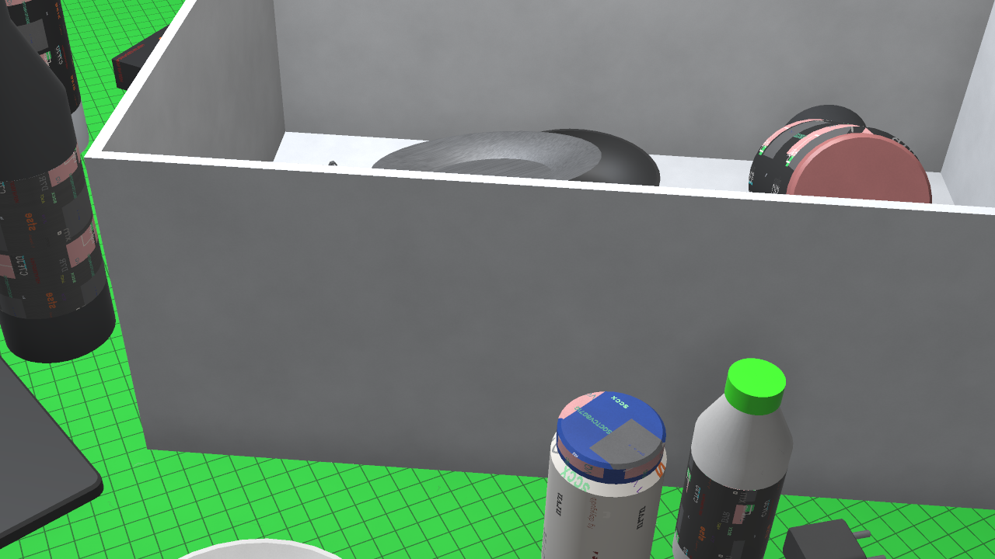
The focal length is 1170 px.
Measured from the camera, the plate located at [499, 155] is ninety-two centimetres away.
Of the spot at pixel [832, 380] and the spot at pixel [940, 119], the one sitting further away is the spot at pixel [940, 119].
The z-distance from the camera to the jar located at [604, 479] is sixty centimetres.
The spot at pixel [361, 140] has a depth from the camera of one hundred five centimetres.
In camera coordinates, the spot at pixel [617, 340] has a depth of sixty-seven centimetres.
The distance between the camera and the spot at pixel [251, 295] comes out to sixty-seven centimetres.
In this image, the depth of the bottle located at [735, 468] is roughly sixty-two centimetres.
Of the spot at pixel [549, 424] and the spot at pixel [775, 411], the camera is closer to the spot at pixel [775, 411].
